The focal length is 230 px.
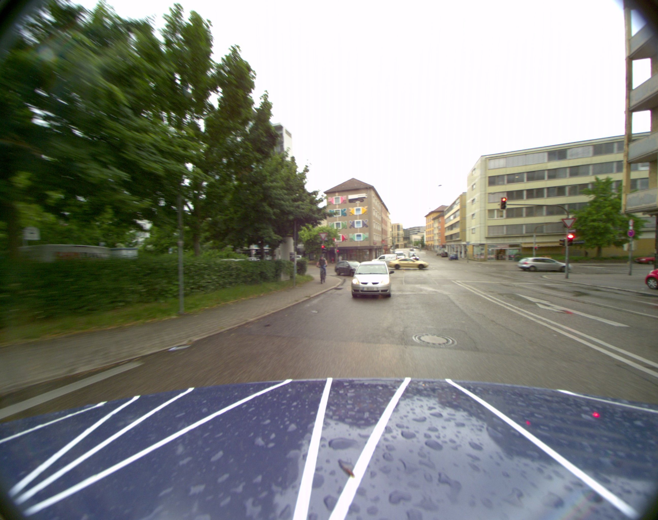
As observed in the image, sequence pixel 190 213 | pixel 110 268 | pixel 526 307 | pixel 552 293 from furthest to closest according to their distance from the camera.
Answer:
pixel 552 293
pixel 190 213
pixel 526 307
pixel 110 268

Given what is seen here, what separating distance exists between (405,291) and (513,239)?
41713 millimetres

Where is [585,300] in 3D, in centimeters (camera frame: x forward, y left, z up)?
(914, -1010, -149)

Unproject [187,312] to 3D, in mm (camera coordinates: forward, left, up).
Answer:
(7158, 4410, -1533)

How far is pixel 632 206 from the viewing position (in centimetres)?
1326

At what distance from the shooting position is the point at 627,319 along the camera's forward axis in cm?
634

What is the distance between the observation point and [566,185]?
126 ft

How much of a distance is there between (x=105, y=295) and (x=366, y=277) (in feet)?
28.5

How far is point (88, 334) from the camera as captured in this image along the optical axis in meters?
5.11

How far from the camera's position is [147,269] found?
22.6 feet

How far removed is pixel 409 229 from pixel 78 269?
3163 inches

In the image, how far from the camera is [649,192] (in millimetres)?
12294

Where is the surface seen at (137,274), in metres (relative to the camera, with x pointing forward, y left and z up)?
(6.67, 5.56, -0.34)

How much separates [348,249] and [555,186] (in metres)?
37.2

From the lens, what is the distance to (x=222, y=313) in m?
7.32

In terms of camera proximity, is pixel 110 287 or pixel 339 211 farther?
pixel 339 211

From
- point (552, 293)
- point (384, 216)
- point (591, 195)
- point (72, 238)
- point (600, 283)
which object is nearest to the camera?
point (552, 293)

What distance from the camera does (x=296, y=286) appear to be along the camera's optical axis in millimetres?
14007

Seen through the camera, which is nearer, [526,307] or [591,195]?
[526,307]

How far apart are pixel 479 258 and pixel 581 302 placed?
4145 centimetres

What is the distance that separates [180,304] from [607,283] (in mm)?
22419

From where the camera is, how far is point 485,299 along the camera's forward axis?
30.8ft

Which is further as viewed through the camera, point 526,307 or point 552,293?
point 552,293
